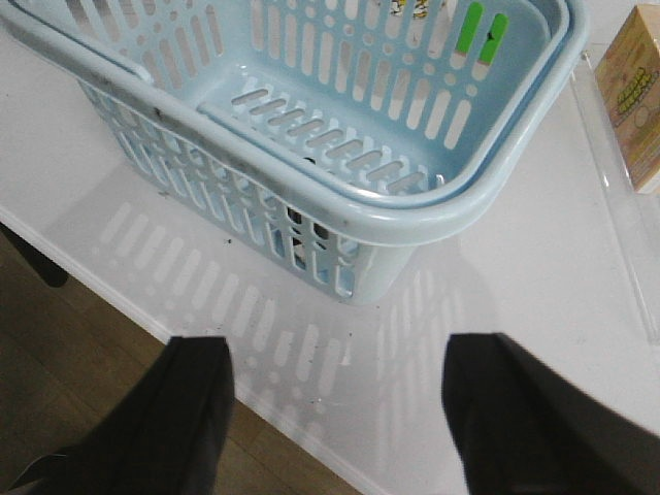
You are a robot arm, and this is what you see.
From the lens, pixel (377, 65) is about 42.6 cm away.
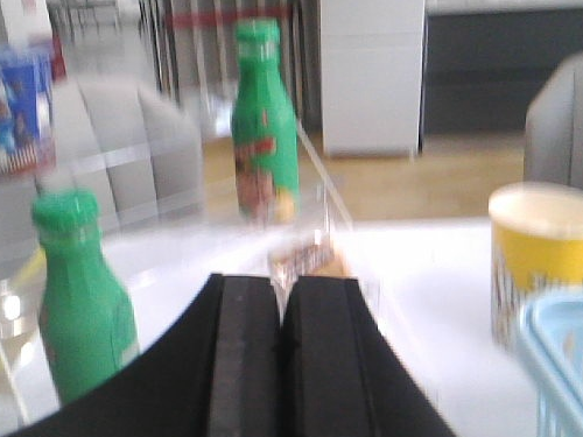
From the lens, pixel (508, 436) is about 58.3 cm away.
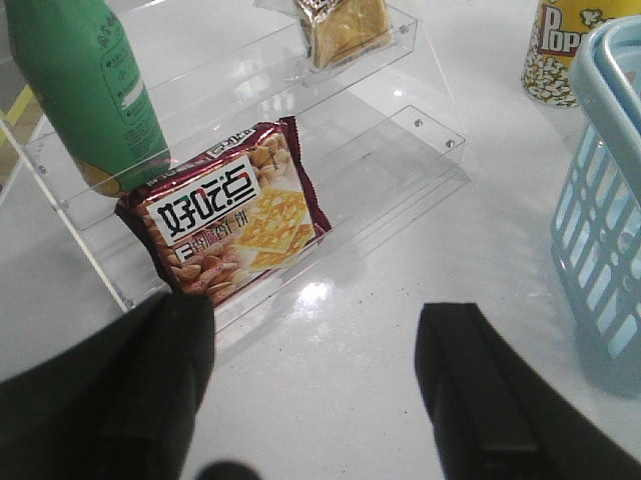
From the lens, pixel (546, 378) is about 37.1 cm away.
